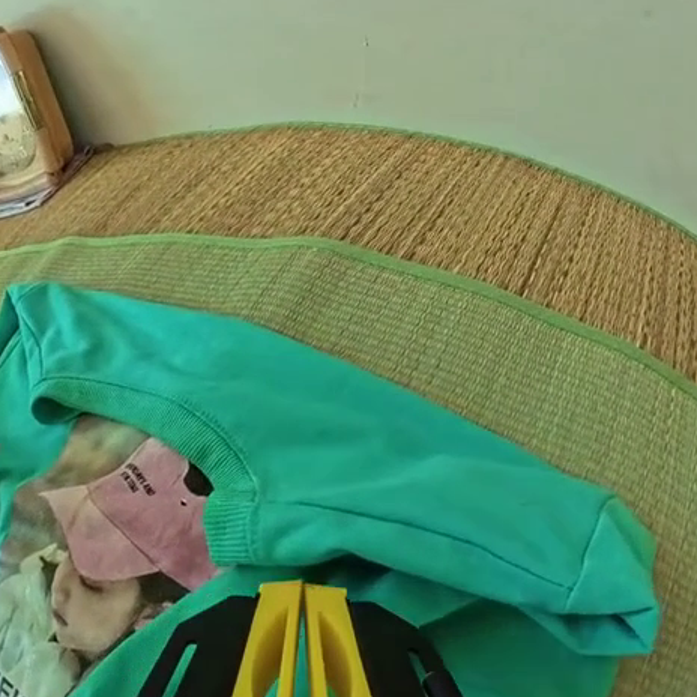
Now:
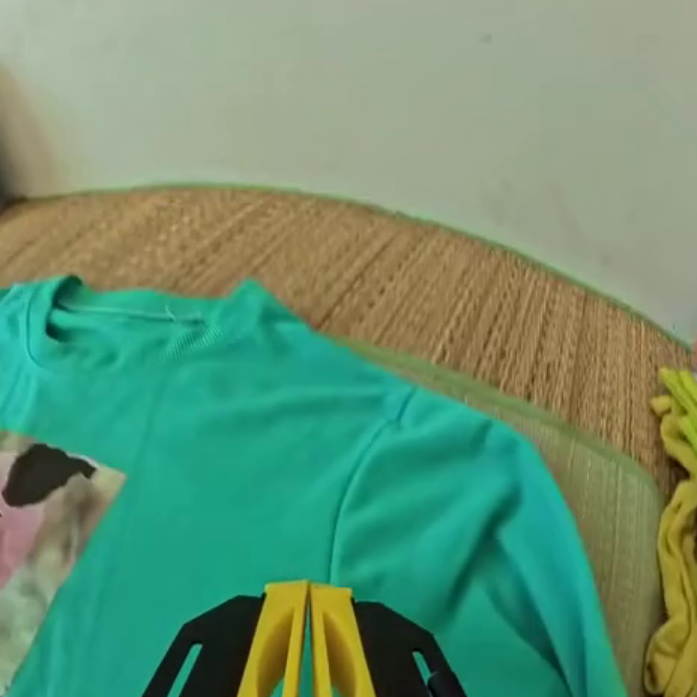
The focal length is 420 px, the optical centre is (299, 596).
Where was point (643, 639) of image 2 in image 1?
out of view
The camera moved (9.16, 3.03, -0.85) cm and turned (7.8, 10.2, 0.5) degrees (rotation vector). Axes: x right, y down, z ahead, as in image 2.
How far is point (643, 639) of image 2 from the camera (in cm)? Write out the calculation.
In image 1: out of view, so can't triangulate
Estimated depth ≈ 20.0 cm
